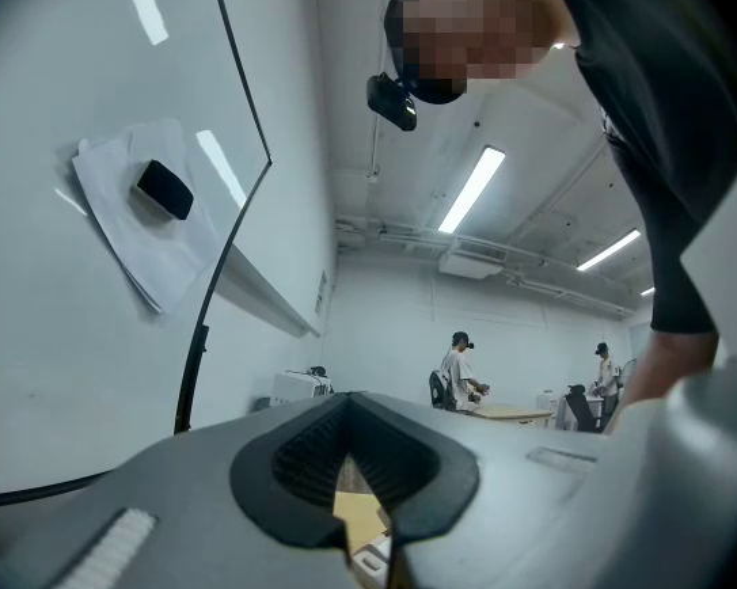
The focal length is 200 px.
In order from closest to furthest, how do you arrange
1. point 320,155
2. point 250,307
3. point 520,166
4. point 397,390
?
point 250,307 < point 320,155 < point 520,166 < point 397,390

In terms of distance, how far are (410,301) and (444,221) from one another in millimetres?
1480

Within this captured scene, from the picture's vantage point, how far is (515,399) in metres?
3.03

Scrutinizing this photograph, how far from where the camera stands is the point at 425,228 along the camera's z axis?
9.742 ft

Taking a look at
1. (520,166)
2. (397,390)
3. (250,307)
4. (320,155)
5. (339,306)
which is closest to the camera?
(250,307)

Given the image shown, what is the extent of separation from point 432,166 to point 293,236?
1973 mm

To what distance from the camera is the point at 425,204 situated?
2829mm

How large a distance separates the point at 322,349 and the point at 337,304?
2.538ft

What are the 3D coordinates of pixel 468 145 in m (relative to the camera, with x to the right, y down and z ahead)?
(1.179, -1.716, 1.962)

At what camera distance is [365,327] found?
3262 mm

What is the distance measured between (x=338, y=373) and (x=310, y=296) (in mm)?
1506

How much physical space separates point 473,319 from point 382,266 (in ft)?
6.20

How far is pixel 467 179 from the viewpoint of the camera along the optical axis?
6.035 ft

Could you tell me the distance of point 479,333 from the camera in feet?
11.10

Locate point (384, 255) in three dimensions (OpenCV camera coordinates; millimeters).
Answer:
(302, -714, 3732)

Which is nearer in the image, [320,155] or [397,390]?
[320,155]

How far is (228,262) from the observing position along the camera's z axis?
33.91 inches

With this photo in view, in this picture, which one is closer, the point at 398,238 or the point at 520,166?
the point at 520,166

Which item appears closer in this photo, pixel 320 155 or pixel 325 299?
pixel 320 155

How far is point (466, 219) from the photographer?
9.835 ft

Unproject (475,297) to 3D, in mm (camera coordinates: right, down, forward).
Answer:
(1989, 57, 3590)

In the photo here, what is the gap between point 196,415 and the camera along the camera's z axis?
0.67 m

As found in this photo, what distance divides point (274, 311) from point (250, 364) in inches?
19.70
